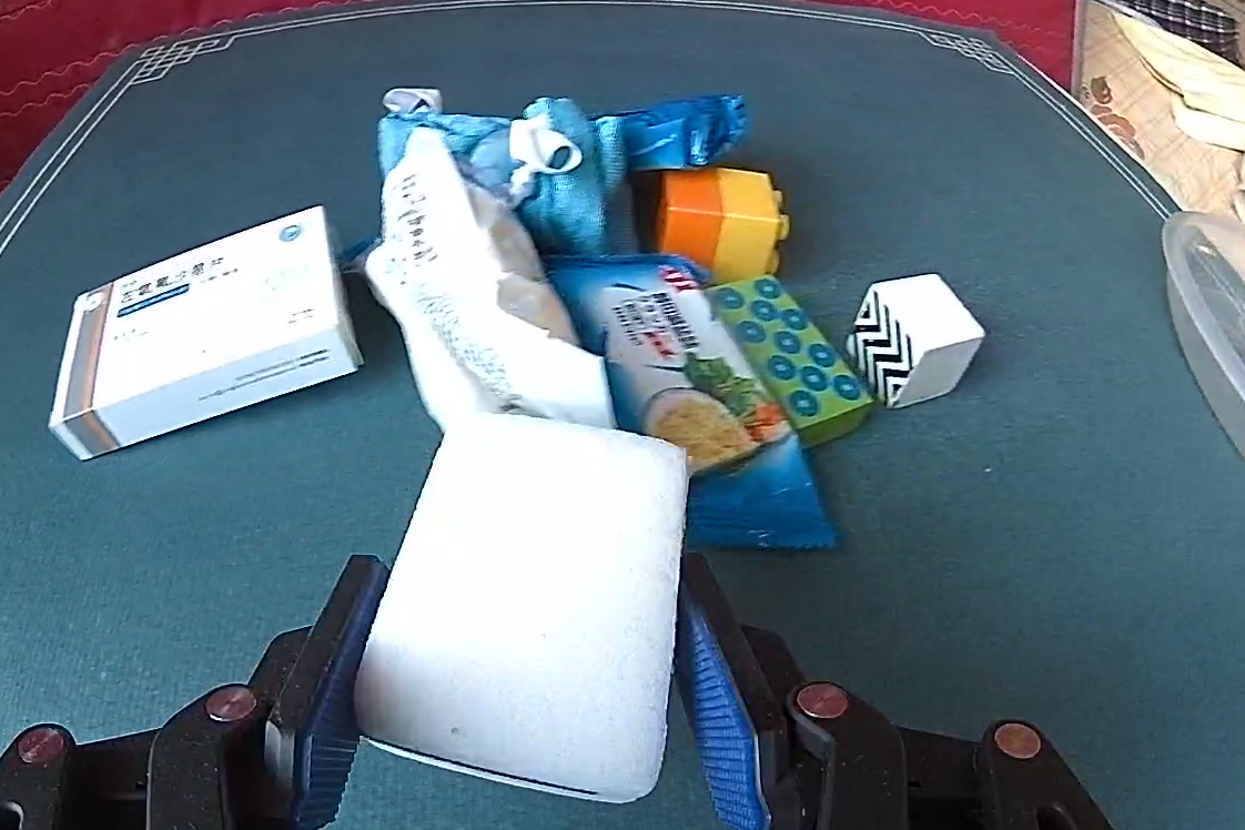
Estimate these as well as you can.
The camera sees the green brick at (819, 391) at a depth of 0.19 meters.
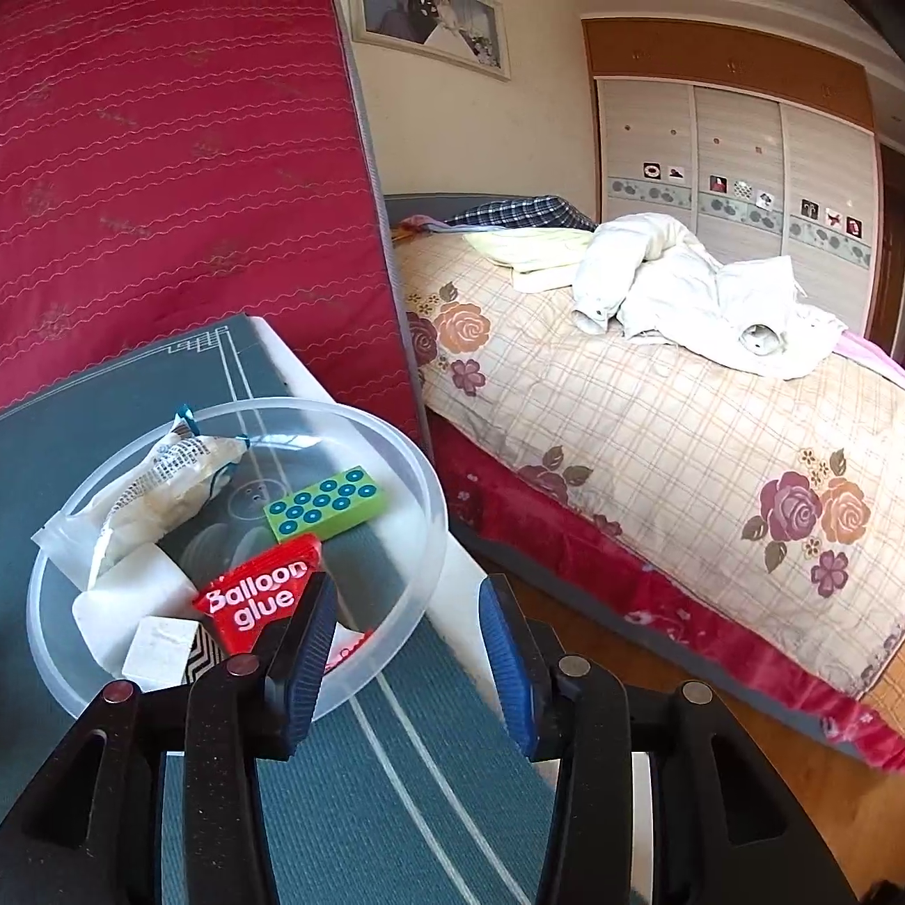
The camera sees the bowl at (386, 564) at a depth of 0.21 meters.
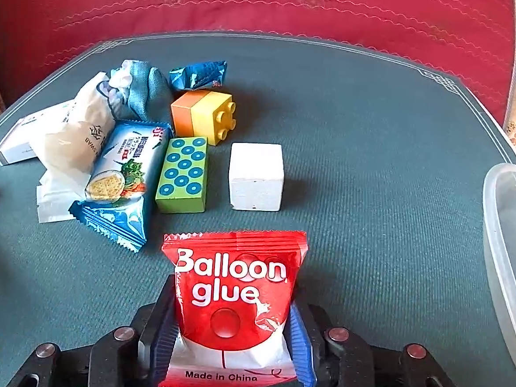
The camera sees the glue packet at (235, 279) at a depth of 0.09 meters.
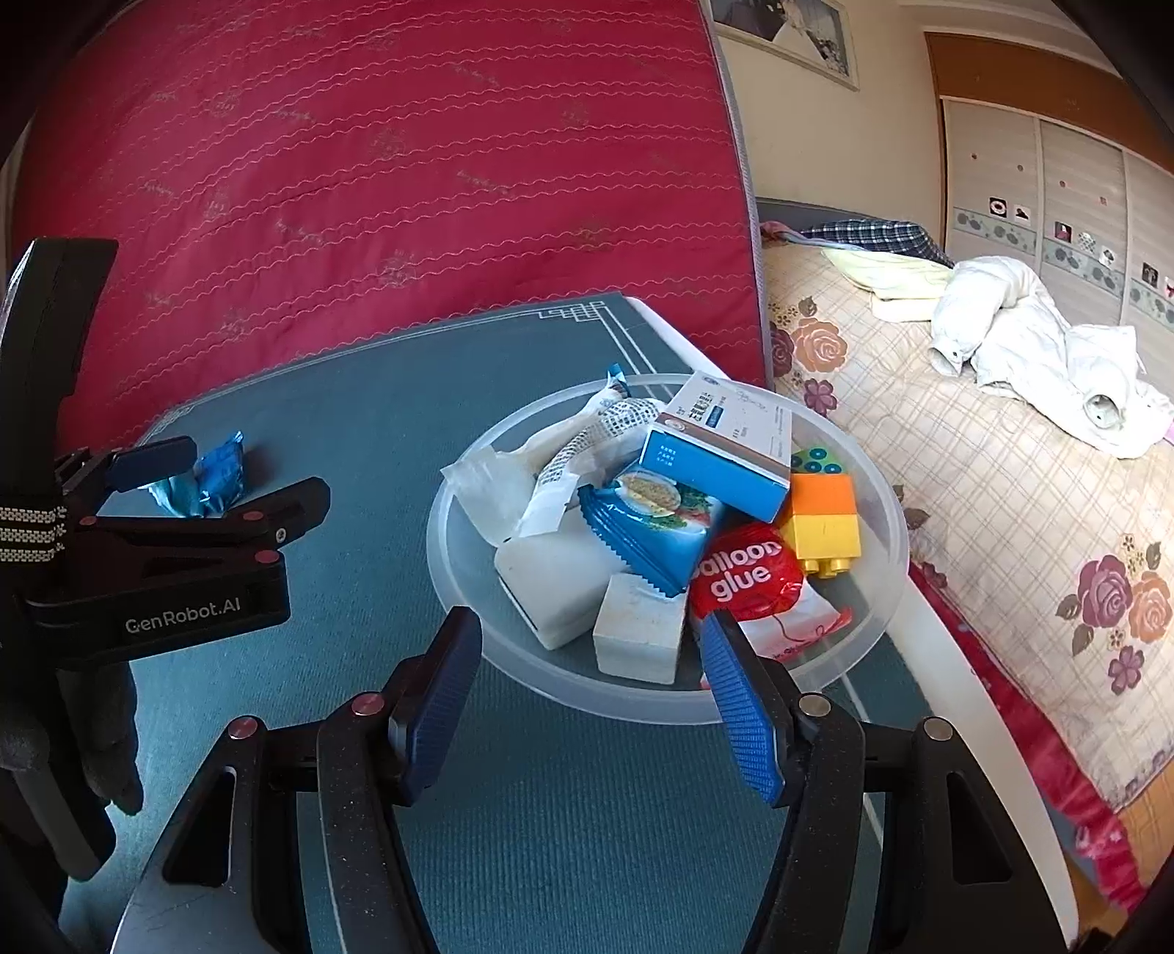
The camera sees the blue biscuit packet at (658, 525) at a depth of 0.17 meters.
